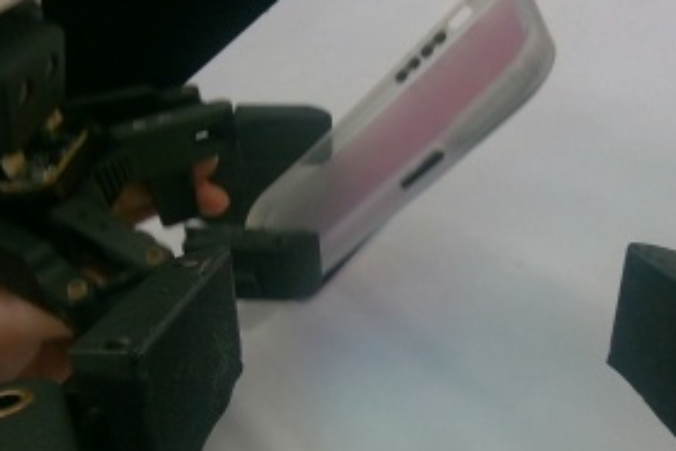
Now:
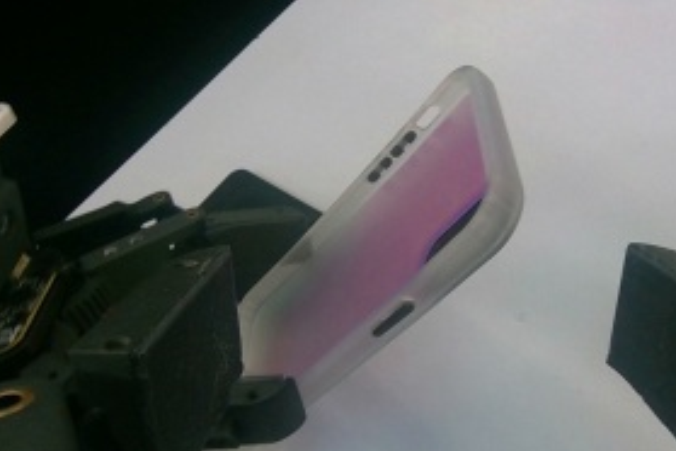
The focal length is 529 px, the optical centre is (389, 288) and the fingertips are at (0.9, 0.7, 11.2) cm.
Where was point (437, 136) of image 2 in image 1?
[466, 38]
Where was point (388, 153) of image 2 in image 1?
[417, 53]
